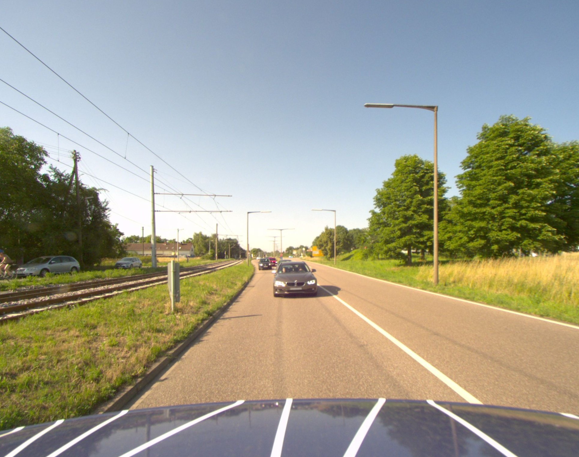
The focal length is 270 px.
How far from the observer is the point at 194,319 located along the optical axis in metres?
6.77

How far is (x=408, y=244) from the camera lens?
941 inches

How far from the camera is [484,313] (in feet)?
24.3

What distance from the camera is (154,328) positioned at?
537 centimetres

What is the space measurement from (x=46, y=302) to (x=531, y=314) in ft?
47.6

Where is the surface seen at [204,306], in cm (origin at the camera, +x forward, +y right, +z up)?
(825, -263, -244)

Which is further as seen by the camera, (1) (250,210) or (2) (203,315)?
(1) (250,210)

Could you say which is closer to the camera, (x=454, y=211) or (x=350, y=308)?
(x=350, y=308)

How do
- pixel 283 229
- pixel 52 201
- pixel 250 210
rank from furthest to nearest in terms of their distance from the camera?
1. pixel 283 229
2. pixel 250 210
3. pixel 52 201

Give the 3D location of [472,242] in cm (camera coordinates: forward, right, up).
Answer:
(2179, 1455, -116)

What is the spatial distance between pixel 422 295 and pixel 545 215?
48.6 feet

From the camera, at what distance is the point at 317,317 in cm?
752

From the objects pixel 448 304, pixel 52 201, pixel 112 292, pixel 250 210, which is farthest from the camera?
pixel 250 210

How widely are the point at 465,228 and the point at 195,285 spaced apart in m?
18.7

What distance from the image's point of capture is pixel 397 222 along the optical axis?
24926 millimetres

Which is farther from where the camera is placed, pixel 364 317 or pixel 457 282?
pixel 457 282

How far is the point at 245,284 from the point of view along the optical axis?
1693 cm

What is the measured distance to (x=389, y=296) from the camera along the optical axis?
35.9 ft

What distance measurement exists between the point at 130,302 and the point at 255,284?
1098 centimetres

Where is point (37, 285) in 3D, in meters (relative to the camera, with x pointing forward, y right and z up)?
(12.46, -11.66, -2.66)

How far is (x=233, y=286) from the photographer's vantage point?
14424 mm

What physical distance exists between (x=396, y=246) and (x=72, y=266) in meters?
27.4

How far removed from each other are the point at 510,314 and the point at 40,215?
31986mm
